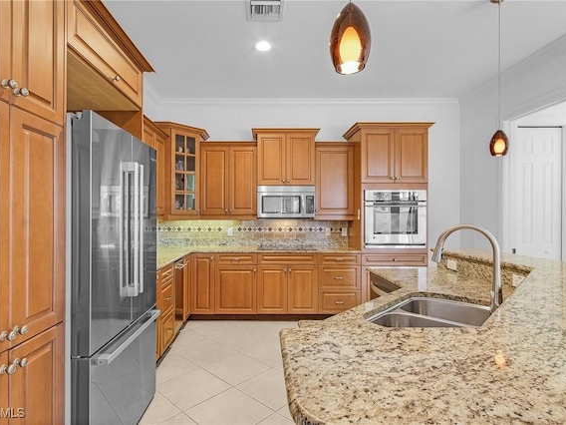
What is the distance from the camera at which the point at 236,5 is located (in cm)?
254

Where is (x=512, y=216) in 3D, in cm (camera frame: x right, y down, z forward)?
(276, 5, 395)

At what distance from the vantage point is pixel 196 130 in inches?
165

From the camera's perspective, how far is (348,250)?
4147 millimetres

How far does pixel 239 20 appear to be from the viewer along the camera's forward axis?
2.72 metres

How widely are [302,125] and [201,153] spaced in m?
1.49

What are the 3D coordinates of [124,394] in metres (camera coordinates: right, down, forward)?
(-0.92, 1.06, 1.85)

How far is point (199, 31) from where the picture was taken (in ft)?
9.40

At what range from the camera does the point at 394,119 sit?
469 cm

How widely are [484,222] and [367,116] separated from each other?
212 centimetres

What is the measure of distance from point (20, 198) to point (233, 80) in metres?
3.17

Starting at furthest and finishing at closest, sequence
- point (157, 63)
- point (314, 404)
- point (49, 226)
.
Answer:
point (157, 63) > point (49, 226) > point (314, 404)

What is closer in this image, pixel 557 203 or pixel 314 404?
pixel 314 404

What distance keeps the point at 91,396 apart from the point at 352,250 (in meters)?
3.21

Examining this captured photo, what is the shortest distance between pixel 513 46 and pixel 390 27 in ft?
4.58

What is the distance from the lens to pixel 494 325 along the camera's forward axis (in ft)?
3.30

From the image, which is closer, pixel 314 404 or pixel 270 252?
pixel 314 404

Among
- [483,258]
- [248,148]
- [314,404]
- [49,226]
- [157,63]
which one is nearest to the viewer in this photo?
[314,404]

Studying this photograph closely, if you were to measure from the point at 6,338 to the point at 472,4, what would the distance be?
3540 millimetres

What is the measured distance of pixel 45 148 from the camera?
135 cm

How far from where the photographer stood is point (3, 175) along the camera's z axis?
1.12 metres

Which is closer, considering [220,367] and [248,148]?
[220,367]

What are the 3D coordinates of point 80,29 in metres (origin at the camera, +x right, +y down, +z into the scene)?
(-1.01, -0.91, 1.58)
